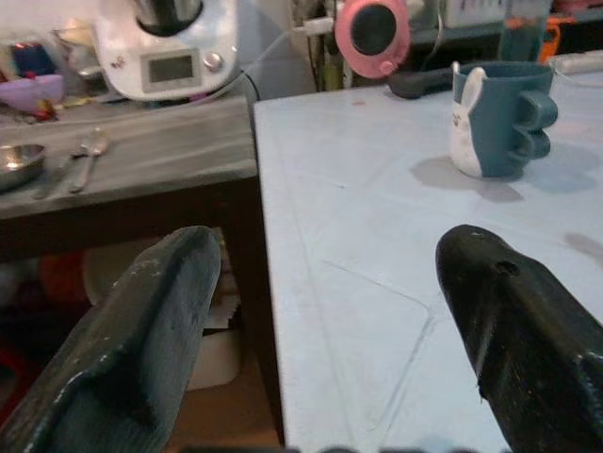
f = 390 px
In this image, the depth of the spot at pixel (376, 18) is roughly 67.0 cm.
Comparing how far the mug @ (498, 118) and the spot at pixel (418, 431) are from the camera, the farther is the mug @ (498, 118).
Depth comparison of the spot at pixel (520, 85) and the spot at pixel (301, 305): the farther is the spot at pixel (520, 85).
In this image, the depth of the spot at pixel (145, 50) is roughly 77.2 cm.
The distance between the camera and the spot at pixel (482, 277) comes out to 7.9 cm.
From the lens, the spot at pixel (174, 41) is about 77.4 cm away.
